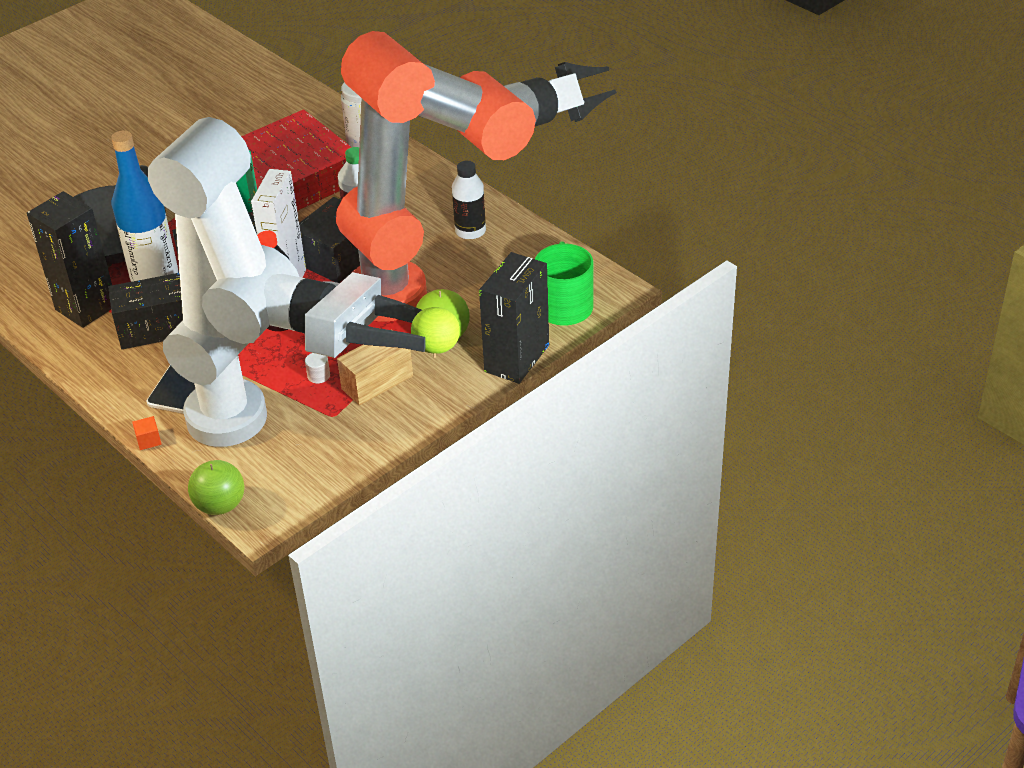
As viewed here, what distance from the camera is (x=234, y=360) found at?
2.314 m

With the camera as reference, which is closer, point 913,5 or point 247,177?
point 247,177

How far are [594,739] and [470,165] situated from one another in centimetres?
100.4

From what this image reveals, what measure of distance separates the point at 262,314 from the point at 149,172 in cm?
22.6

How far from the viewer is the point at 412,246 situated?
249.6 cm

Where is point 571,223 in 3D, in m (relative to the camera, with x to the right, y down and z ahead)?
(0.141, -0.380, 3.892)

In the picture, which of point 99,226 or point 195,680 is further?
point 195,680

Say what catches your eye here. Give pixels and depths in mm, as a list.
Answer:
- bottle [140,217]: 2482 mm
- box [72,258]: 2493 mm

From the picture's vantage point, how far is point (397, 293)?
2.554m

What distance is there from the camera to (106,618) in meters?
3.063

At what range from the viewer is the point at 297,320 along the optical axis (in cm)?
209.2

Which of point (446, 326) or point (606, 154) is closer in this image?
point (446, 326)

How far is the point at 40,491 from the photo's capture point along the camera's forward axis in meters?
3.309

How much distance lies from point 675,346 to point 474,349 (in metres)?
0.309

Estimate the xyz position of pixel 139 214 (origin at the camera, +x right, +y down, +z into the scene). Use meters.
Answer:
(-0.562, -0.256, 2.479)

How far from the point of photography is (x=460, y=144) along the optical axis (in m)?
4.147

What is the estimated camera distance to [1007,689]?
9.427 ft

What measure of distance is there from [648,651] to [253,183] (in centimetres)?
105.6
